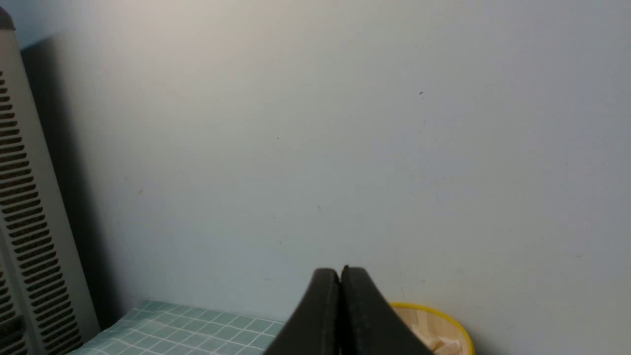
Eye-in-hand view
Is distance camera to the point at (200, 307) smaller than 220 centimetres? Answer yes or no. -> Yes.
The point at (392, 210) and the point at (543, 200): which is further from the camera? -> The point at (392, 210).
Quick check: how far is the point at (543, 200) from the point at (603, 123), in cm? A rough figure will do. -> 11 centimetres.
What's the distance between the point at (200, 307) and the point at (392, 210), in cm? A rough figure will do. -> 56 centimetres.
